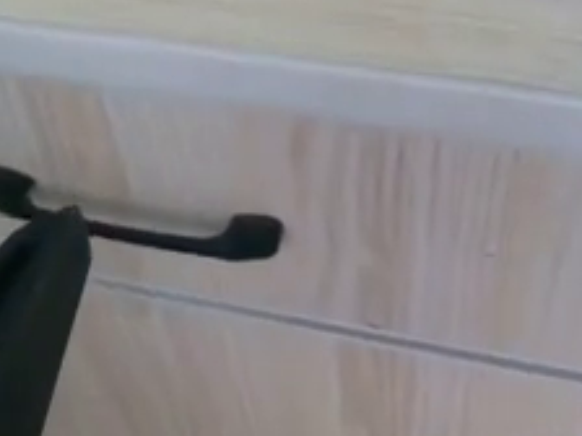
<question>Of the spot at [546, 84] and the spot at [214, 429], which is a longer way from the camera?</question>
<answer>Looks like the spot at [214, 429].</answer>
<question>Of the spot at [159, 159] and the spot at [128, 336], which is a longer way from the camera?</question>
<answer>Looks like the spot at [128, 336].</answer>
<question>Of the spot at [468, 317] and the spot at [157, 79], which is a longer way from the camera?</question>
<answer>Looks like the spot at [468, 317].</answer>
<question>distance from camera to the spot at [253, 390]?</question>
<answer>That's 494mm.</answer>
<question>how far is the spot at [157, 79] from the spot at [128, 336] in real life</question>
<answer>Roughly 206mm in a straight line.</answer>
